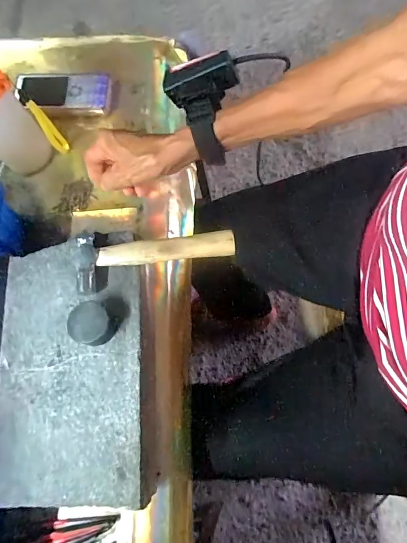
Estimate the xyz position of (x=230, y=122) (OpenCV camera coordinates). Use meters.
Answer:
(0.026, -0.136, 0.349)

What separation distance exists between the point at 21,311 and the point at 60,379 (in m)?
0.080

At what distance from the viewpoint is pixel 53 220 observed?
44.2cm

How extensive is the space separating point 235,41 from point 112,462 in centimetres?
120.9

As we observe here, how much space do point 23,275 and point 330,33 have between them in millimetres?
1163

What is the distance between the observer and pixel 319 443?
1.360ft

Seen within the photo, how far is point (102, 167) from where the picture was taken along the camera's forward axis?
1.401 ft

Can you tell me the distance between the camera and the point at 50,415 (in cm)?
32.3

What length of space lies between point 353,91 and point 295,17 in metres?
1.038

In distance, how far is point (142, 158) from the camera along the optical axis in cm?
37.4

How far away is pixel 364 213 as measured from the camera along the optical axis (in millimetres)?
451

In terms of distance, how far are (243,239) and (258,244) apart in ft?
0.069

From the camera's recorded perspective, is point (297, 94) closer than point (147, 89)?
Yes

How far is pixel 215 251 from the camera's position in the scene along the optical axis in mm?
348

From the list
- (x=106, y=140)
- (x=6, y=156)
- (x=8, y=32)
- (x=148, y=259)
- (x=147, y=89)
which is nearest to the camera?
(x=148, y=259)

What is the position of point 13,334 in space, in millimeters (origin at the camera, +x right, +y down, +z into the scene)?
(-179, 60, 354)

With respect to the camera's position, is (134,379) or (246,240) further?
(246,240)

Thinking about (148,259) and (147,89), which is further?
(147,89)

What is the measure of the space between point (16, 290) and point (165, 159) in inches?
7.66

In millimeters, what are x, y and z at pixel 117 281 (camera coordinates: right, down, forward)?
(-82, 11, 359)

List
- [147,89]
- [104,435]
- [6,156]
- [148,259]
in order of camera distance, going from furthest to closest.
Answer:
[147,89]
[6,156]
[148,259]
[104,435]

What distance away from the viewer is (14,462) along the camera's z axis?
314mm

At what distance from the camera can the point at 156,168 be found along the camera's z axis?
0.376 meters
